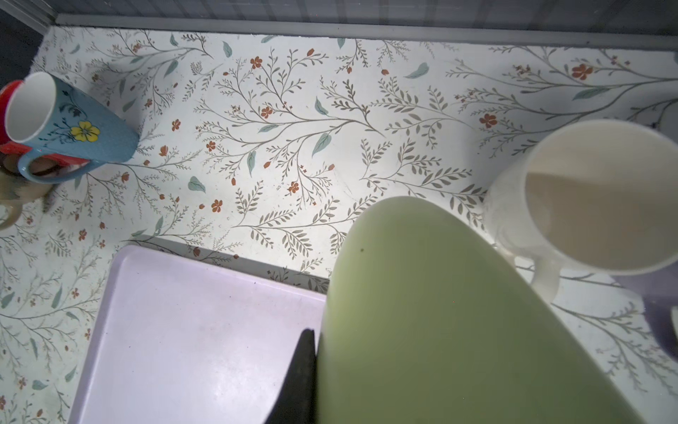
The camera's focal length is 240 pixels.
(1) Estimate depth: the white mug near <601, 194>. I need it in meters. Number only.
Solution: 0.176
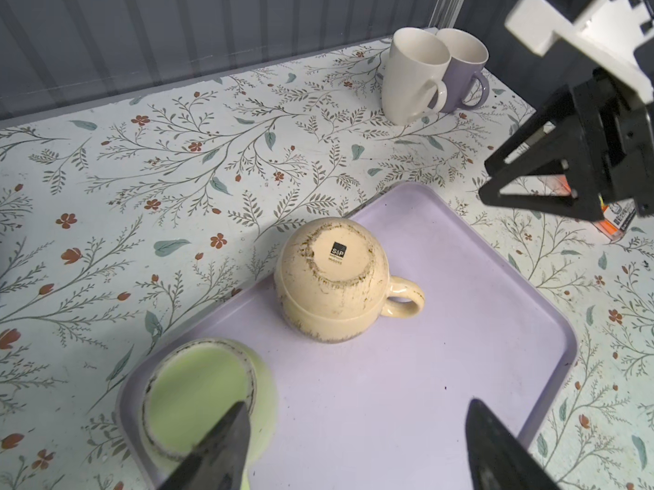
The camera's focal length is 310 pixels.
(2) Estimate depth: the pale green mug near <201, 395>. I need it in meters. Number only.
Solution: 0.178
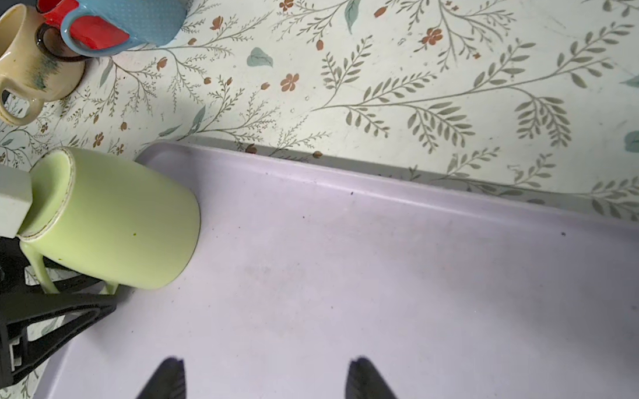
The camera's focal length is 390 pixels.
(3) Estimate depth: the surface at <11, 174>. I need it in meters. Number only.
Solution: 0.208
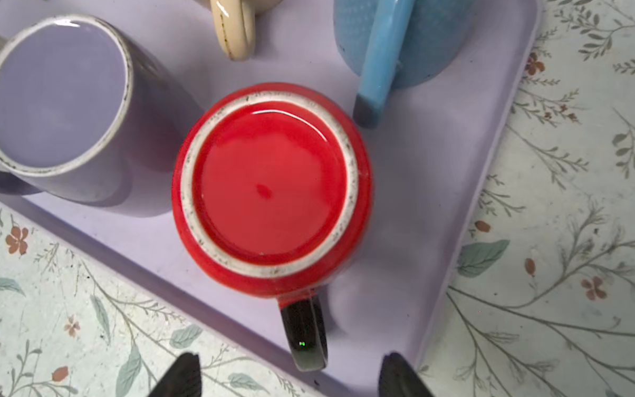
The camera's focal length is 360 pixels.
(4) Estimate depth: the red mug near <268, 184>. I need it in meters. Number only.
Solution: 0.139
